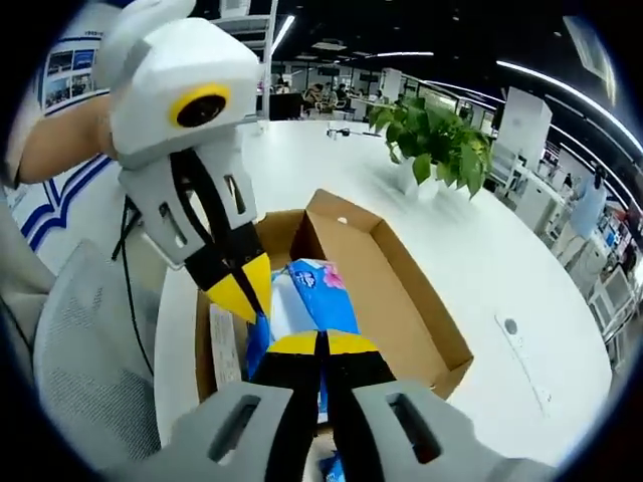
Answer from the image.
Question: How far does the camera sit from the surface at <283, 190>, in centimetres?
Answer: About 55.2 centimetres.

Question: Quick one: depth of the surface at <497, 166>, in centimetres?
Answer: About 204.2 centimetres.

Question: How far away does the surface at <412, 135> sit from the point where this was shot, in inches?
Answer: About 17.4 inches.

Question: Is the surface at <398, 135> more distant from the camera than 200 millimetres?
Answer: Yes.

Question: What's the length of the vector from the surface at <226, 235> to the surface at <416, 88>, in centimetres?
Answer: About 681.5 centimetres.

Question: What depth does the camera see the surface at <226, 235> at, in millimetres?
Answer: About 120 millimetres.

